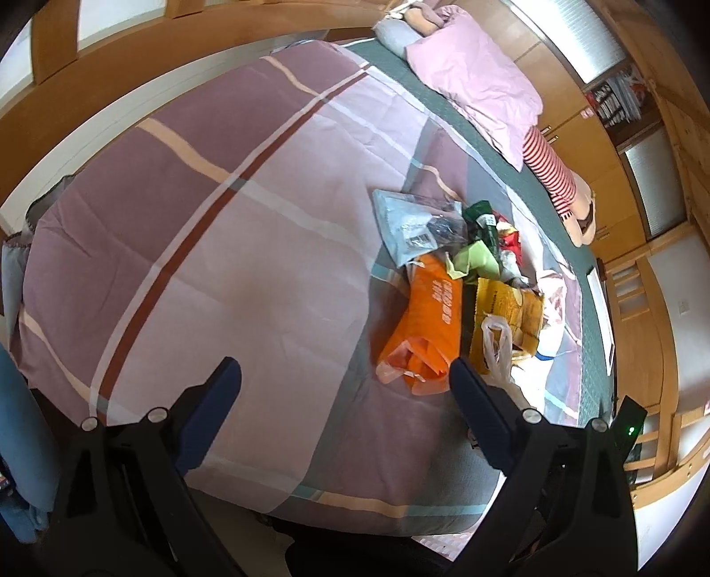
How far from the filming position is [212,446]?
143 millimetres

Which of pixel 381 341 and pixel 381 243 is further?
pixel 381 243

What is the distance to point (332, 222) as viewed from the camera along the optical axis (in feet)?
0.822

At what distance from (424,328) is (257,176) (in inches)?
7.73

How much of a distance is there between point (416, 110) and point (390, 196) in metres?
0.308

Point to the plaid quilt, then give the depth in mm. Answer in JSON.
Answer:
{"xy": [230, 275], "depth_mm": 189}

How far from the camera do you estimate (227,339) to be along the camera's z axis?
0.173 m

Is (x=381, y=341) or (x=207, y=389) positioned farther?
(x=381, y=341)

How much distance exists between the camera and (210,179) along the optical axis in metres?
0.202

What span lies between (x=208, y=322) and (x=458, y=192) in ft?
1.327

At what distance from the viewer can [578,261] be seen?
83.8 centimetres

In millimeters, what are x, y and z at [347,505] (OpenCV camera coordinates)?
(2, 182, 171)

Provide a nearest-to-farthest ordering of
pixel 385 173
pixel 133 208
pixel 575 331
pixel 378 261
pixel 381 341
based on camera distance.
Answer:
pixel 133 208
pixel 381 341
pixel 378 261
pixel 385 173
pixel 575 331

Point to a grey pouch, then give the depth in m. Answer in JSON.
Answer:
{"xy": [408, 222], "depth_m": 0.278}

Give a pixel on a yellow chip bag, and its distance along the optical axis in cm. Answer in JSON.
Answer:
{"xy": [505, 311], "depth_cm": 25.1}

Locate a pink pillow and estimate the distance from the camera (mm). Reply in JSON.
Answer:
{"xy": [479, 84], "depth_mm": 550}

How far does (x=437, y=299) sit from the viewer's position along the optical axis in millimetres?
231

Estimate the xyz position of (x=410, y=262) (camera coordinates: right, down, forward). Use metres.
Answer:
(0.066, -0.023, 0.265)

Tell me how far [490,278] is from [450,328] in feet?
0.387

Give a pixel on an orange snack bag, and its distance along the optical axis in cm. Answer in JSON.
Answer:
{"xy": [431, 319], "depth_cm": 21.5}

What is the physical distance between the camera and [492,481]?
250 mm

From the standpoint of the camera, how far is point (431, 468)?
0.216 metres

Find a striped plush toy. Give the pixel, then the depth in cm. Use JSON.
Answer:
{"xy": [554, 178], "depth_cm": 80.0}
